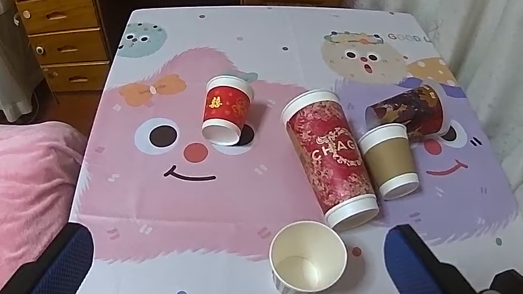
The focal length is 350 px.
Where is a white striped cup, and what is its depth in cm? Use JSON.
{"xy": [308, 267], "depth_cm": 44.8}
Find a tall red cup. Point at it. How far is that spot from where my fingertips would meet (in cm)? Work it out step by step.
Where the fingertips would meet: at (240, 211), depth ≈ 13.1 cm
Tall red cup: at (332, 152), depth ≈ 47.8 cm
Forward = object depth − fingertip depth = 47.8 − 13.1 = 34.7 cm
Right of the fingertips ≈ 12.9 cm
Down from the fingertips ≈ 1.0 cm
Straight-line distance = √(forward² + right² + down²) = √(34.7² + 12.9² + 1.0²) = 37.0 cm
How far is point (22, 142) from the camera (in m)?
0.73
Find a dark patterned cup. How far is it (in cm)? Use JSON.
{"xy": [411, 113], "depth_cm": 54.2}
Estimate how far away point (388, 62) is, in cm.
75.8
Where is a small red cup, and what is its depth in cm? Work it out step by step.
Location: (226, 110)
Opposite edges: (222, 146), (232, 75)
Apparent size = √((232 − 222)² + (146 − 75)²) = 72 px
Physical size ≈ 12.0 cm
Distance = focal length × physical size ÷ apparent size = 350 × 12.0 ÷ 72 = 58.3 cm
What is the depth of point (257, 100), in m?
0.66
